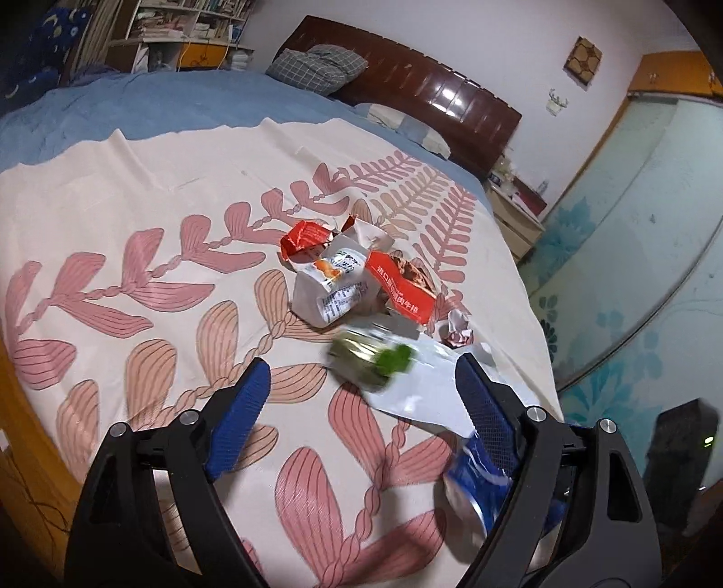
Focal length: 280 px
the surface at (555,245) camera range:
151 centimetres
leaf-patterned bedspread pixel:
(135,190)
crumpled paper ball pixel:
(459,329)
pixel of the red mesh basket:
Red mesh basket not found
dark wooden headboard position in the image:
(429,94)
